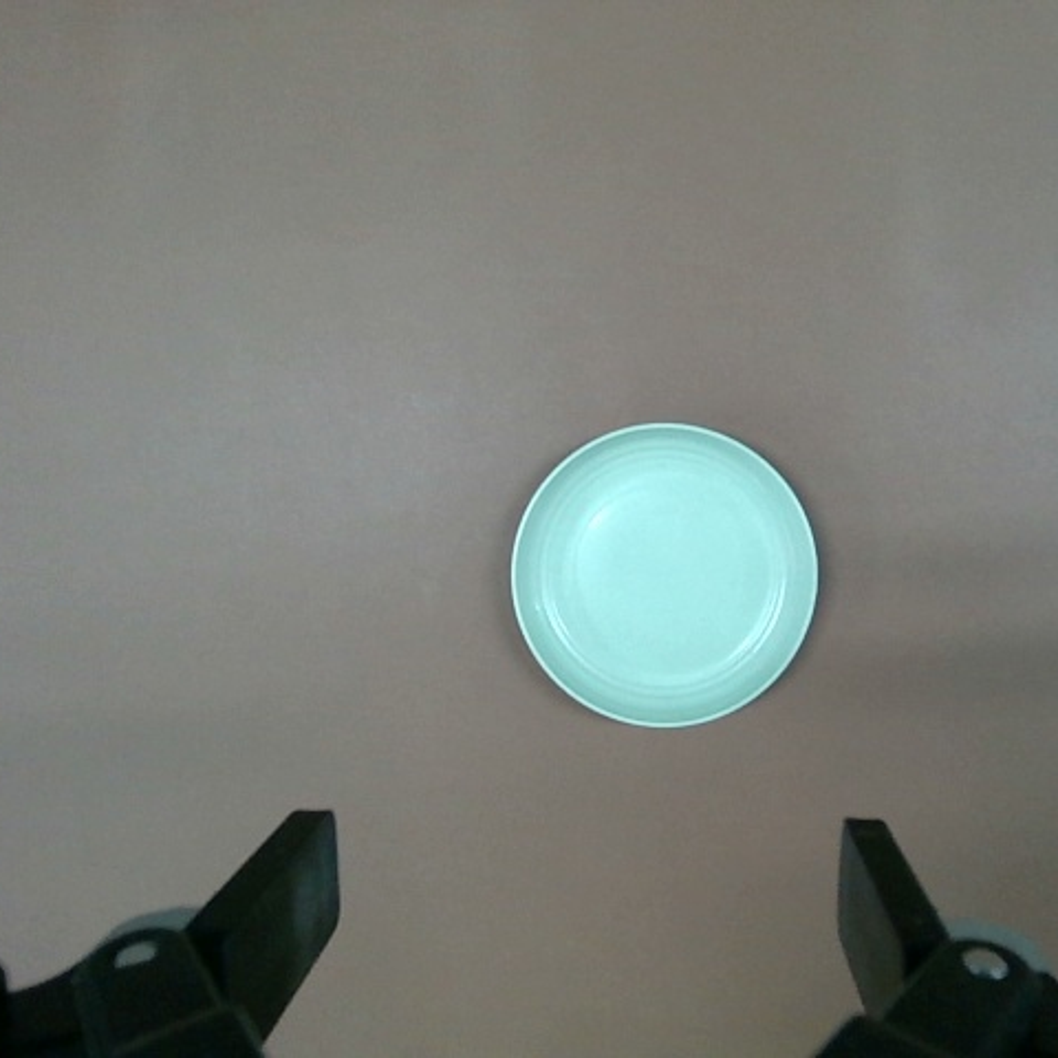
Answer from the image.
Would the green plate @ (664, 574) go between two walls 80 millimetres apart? no
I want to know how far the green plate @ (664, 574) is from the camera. 57.9 centimetres
